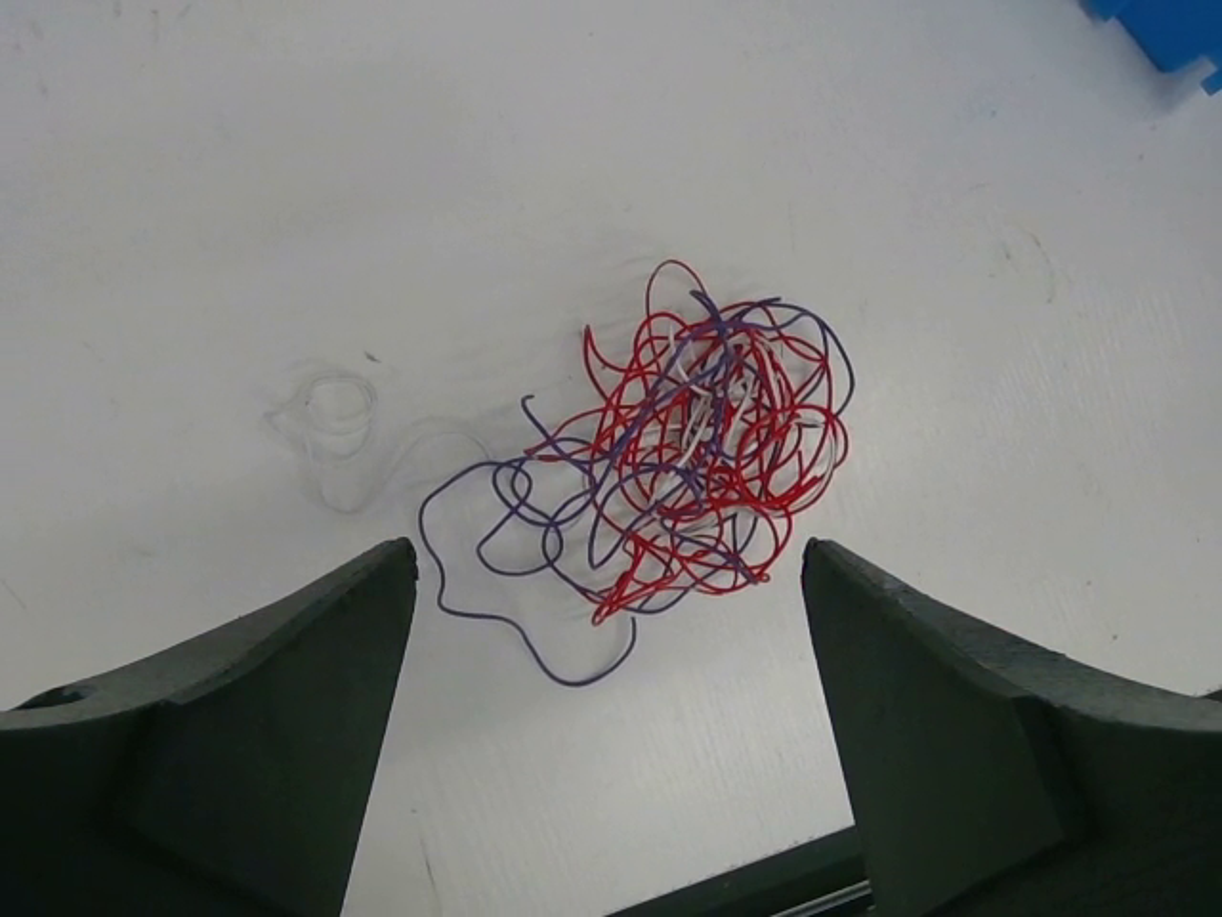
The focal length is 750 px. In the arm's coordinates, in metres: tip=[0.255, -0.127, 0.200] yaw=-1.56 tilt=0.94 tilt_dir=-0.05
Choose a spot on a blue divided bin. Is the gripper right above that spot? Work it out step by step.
Blue divided bin: pixel (1177, 33)
Where the gripper would land: (581, 529)
Offset right in the picture: about 0.278 m
Offset up in the picture: about 0.230 m
Picture right, in the arm's axes = (cos(yaw), sin(yaw)) = (cos(-1.56), sin(-1.56)) = (0.011, -1.000)
Picture up, in the arm's axes = (-sin(yaw), cos(yaw)) = (1.000, 0.011)
Move = offset right * picture right + offset up * picture up = 0.278 * (0.011, -1.000) + 0.230 * (1.000, 0.011) = (0.233, -0.275) m
Target = tip + move = (0.255, -0.127) + (0.233, -0.275) = (0.488, -0.402) m
Distance to move = sqrt(0.233^2 + (-0.275)^2) = 0.360 m
Lined up (within 0.02 m)? 0.360 >= 0.02, so no
